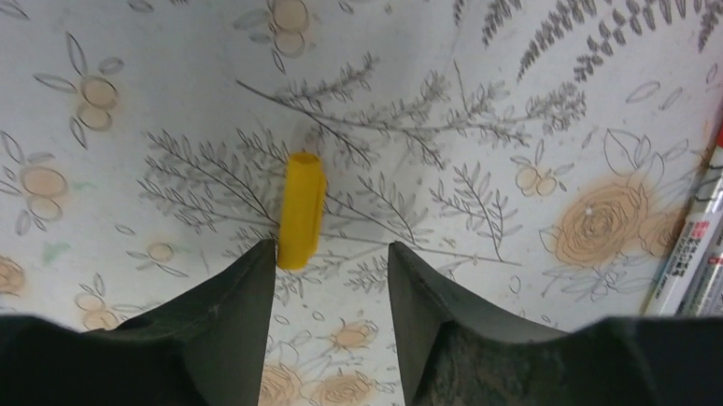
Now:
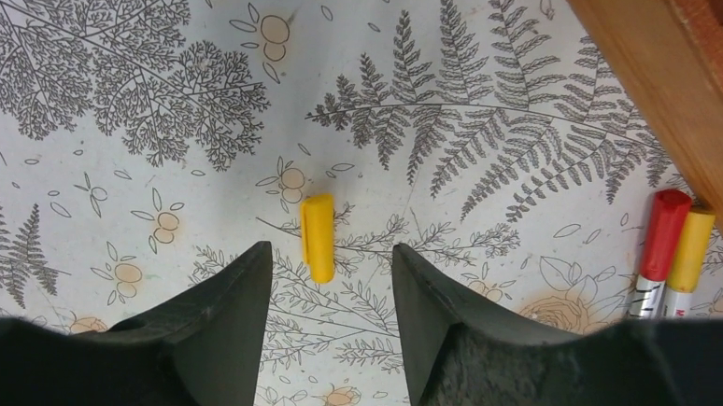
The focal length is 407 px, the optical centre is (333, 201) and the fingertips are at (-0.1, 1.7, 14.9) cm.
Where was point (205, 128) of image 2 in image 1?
out of view
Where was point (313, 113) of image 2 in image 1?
out of view
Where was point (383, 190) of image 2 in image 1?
[419, 33]
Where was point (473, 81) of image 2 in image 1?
out of view
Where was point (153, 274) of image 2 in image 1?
[85, 182]
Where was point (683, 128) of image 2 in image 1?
out of view
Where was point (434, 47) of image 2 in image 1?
out of view
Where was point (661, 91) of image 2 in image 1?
out of view
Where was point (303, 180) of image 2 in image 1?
[305, 17]
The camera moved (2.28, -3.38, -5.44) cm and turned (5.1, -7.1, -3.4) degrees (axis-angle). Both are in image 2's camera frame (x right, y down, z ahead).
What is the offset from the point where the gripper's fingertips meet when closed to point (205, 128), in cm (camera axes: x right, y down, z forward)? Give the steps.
In image 1: out of view, so can't triangulate
Depth ≈ 16.7 cm
Right of the camera = (x - centre x) * depth / focal length = (205 - 333) * 16.7 / 407 = -5.3 cm
Down from the camera = (y - centre y) * depth / focal length = (128 - 201) * 16.7 / 407 = -3.0 cm
From the fingertips = (right, down, depth) - fingertips = (-5.3, -3.0, 16.7) - (-0.1, 1.7, 14.9) = (-5.2, -4.7, 1.8) cm
Is that point where the fingertips would close? no
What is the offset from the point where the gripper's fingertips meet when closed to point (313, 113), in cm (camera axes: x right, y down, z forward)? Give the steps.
In image 1: out of view, so can't triangulate
Depth ≈ 16.5 cm
Right of the camera = (x - centre x) * depth / focal length = (313 - 333) * 16.5 / 407 = -0.8 cm
Down from the camera = (y - centre y) * depth / focal length = (113 - 201) * 16.5 / 407 = -3.6 cm
From the fingertips = (right, down, depth) - fingertips = (-0.8, -3.6, 16.5) - (-0.1, 1.7, 14.9) = (-0.7, -5.3, 1.6) cm
Is that point where the fingertips would close? no
